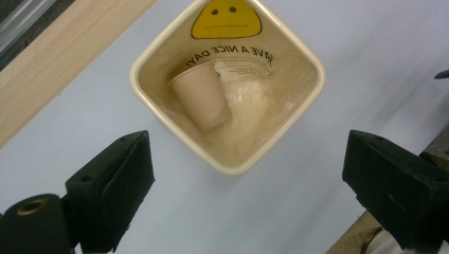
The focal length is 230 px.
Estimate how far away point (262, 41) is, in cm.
28.9
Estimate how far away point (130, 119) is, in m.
0.367
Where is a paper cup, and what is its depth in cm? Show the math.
Location: (195, 85)
Endpoints: (189, 69), (217, 124)
Span in pixels = √((217 − 189)² + (124 − 69)²) = 62 px
True span ≈ 8.1 cm
Depth = focal length × true span ÷ span in pixels = 230 × 8.1 ÷ 62 = 30.0 cm
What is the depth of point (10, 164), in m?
0.355
